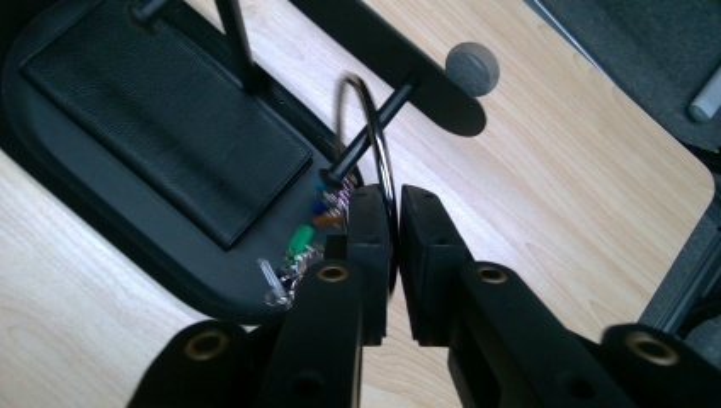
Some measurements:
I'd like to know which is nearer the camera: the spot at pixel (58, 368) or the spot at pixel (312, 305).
the spot at pixel (312, 305)
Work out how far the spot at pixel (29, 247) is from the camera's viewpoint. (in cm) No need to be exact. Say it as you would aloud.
twenty-six centimetres
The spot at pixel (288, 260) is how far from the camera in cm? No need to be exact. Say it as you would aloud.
twenty-eight centimetres
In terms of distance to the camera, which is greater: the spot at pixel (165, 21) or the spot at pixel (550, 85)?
the spot at pixel (550, 85)
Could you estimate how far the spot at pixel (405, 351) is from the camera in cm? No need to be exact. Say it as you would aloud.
twenty-nine centimetres
